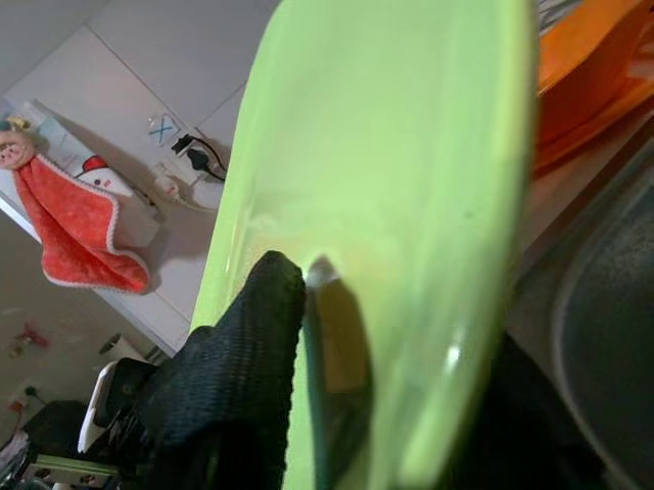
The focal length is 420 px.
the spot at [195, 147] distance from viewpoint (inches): 30.2
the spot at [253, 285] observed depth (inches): 3.3
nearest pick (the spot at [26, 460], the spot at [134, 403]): spot at [26, 460]
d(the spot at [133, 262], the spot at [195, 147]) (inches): 9.7
